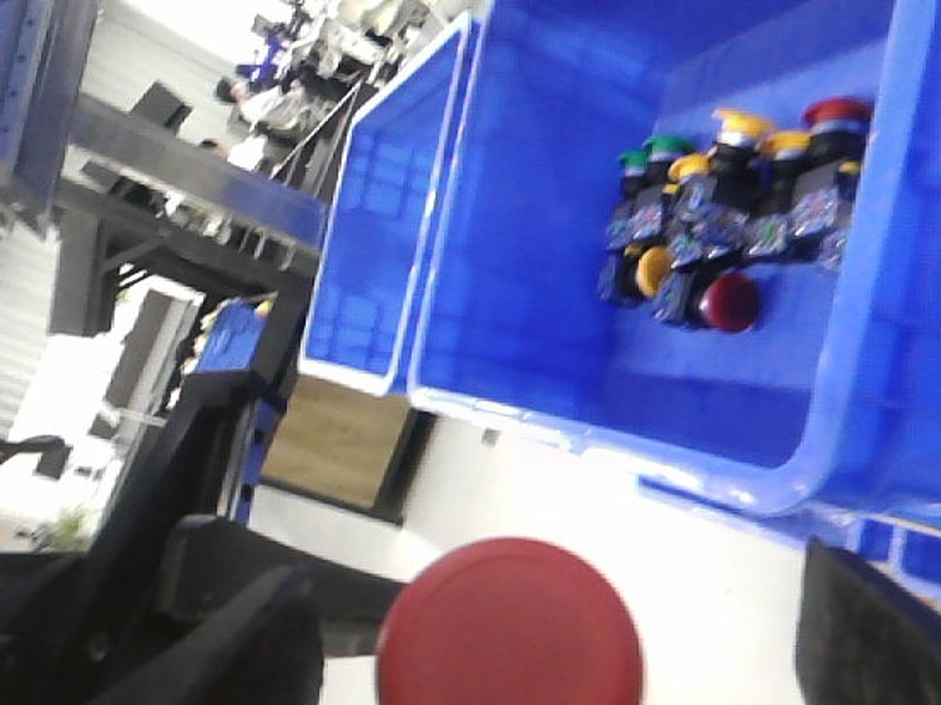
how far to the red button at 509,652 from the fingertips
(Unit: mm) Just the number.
9

